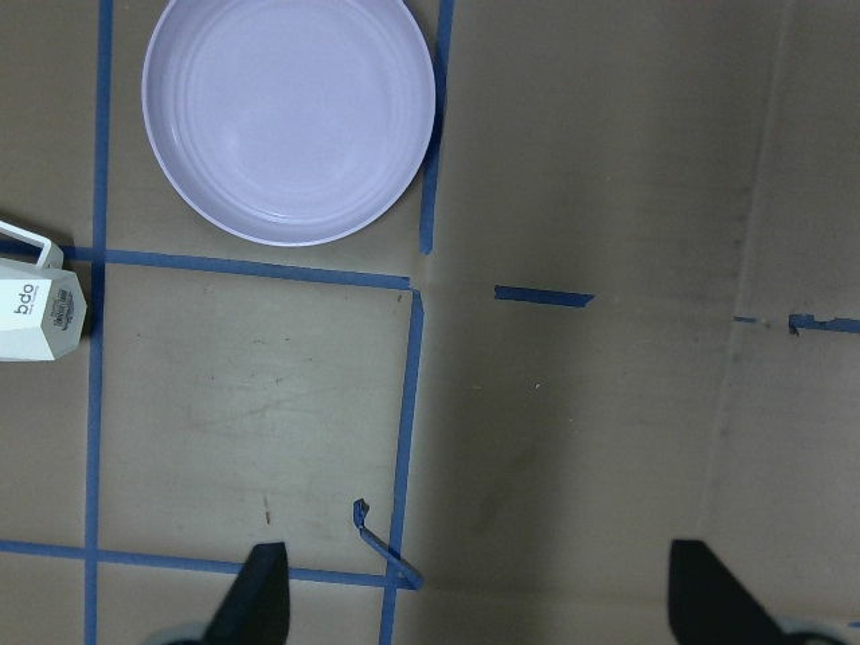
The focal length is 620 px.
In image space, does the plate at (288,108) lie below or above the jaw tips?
In the image, the plate at (288,108) is above the jaw tips.
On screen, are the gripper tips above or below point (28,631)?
In the picture, the gripper tips are above point (28,631).
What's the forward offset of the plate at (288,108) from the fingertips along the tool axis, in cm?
30.0 cm along the approach axis.
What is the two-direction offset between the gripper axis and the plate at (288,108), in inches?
You'd move 4.6 in left and 7.1 in up.
